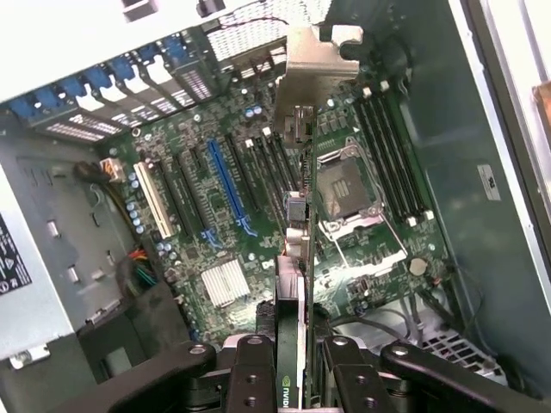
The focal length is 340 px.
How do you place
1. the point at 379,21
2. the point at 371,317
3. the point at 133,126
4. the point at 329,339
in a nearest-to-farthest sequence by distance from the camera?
the point at 329,339 < the point at 379,21 < the point at 133,126 < the point at 371,317

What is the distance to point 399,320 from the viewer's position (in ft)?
1.313

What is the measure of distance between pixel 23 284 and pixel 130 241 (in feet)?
0.449

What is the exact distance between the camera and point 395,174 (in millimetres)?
376

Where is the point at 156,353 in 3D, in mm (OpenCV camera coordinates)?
(-102, 122, 288)

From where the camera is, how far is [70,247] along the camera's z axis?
0.270 meters

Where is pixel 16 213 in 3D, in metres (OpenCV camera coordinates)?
(-0.179, 0.002, 0.233)

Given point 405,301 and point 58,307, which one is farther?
point 405,301

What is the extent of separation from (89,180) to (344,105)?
0.271m

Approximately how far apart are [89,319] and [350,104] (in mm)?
322

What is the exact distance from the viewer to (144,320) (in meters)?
0.288

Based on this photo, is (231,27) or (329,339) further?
(231,27)

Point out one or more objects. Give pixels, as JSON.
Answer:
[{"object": "silver metal end bracket", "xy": [313, 52]}, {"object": "gpu", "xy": [298, 258]}]

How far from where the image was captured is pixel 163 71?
265 millimetres

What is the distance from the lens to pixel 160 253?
1.218 ft

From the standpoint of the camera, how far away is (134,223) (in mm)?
371

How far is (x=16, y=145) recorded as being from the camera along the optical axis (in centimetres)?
25.3

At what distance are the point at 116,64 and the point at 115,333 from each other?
20.2cm
